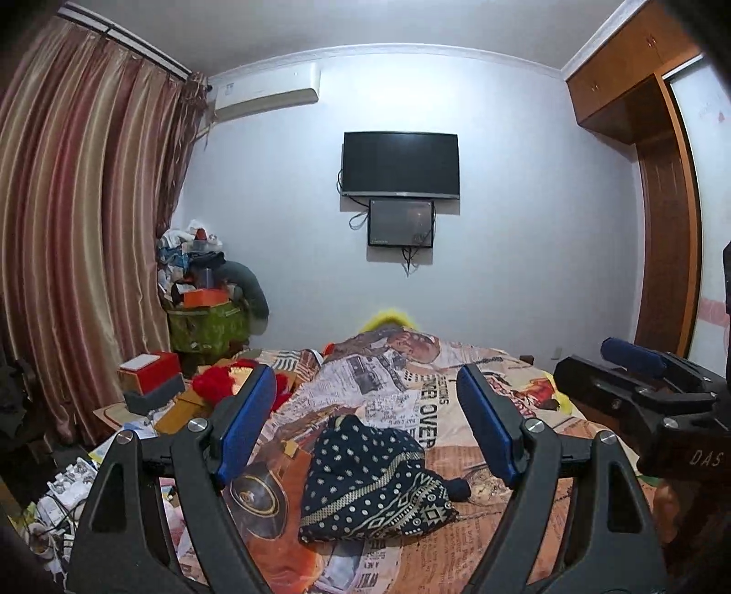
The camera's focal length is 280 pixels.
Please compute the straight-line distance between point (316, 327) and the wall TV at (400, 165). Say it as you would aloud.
one hundred twenty-one centimetres
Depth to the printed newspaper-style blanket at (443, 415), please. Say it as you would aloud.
sixty centimetres
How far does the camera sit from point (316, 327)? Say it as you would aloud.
one hundred eighty-nine centimetres
